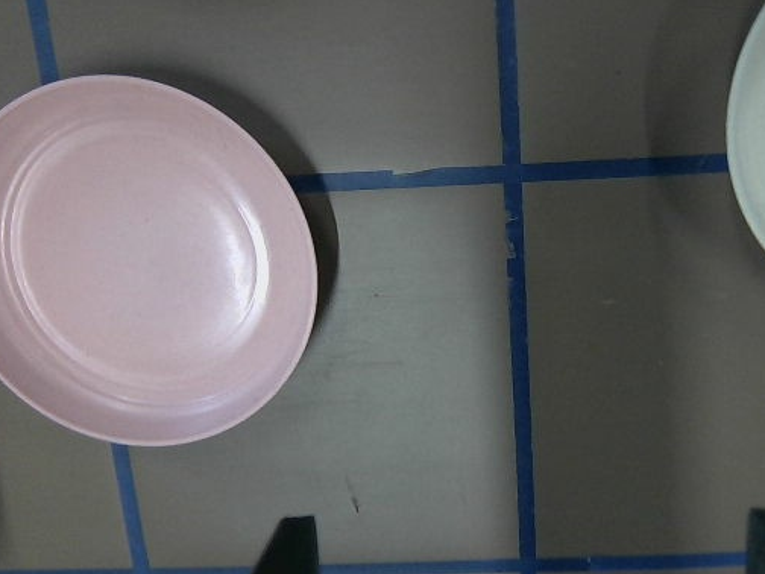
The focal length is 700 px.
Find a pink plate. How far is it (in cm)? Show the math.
Location: (151, 266)
Edge pixels: (150, 82), (150, 444)
Span in the image = 444 - 82 = 362 px
Actual span ~ 20.4 cm
Depth = focal length * actual span / span in the image = 700 * 20.4 / 362 = 39.4 cm
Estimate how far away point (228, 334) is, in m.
0.41
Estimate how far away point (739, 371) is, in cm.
40.5
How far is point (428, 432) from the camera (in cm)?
42.0
